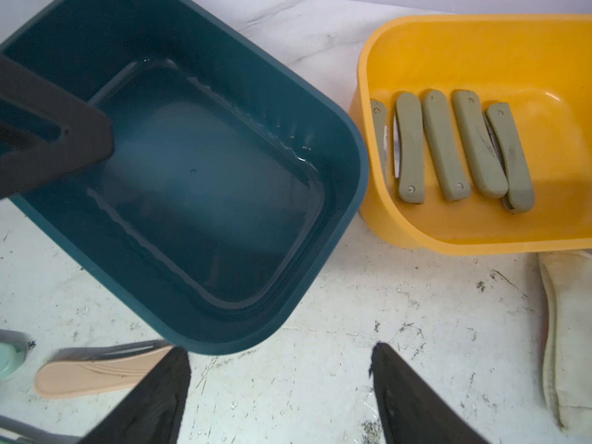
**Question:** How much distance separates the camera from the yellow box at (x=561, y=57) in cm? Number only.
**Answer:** 23.3

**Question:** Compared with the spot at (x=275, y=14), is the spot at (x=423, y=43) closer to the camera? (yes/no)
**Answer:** Yes

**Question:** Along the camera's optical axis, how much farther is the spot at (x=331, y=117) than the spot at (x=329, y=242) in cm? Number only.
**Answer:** 2.4

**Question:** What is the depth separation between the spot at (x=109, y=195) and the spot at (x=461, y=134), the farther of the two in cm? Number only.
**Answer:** 4.8

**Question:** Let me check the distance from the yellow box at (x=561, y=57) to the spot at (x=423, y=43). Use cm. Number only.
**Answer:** 12.6

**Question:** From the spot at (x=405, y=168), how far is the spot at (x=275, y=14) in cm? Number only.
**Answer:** 20.5

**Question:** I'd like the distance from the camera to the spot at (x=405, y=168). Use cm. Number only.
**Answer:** 22.8

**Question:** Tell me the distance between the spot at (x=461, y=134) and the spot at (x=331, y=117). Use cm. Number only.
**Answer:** 15.2

